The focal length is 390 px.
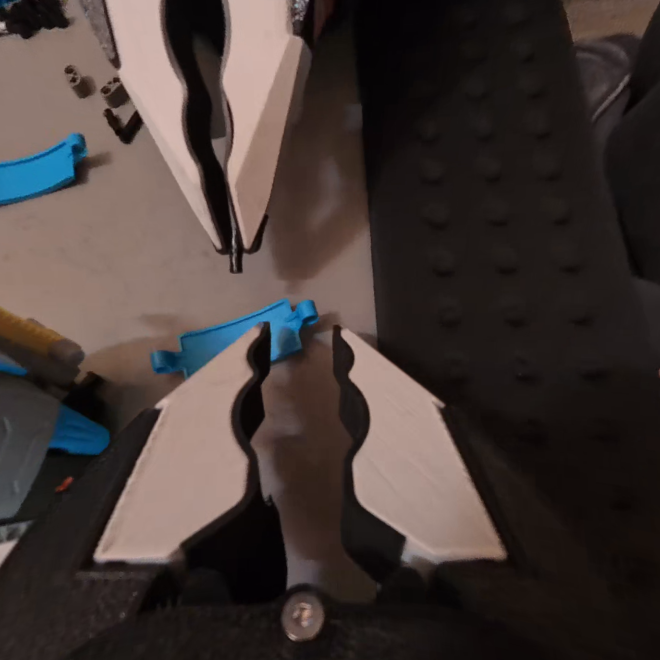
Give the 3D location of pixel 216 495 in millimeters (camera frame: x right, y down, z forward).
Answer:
(-21, 31, 69)

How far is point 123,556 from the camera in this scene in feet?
0.19

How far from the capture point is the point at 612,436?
134mm

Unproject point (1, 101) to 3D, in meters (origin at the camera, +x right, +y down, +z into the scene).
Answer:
(-0.184, -0.126, 0.219)

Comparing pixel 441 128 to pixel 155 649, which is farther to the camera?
pixel 441 128

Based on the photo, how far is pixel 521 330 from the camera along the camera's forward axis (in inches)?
5.85

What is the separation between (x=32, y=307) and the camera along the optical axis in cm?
17.5

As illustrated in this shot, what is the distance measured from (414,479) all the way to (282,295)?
11.8 centimetres

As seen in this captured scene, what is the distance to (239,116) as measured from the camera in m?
0.13

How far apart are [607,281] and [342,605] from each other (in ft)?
0.52

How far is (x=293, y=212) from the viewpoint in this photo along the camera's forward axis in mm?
191

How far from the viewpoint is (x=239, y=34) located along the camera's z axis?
12.0cm

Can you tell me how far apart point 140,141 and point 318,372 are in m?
0.16

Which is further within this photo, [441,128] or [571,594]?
[441,128]

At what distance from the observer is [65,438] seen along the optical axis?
119mm

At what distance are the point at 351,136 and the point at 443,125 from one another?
4.6 centimetres

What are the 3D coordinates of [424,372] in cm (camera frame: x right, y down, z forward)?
(3.4, 1.7, 14.5)

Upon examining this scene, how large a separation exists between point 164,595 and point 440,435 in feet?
0.20

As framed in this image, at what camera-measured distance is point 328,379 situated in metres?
0.16

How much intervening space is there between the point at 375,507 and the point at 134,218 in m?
0.18
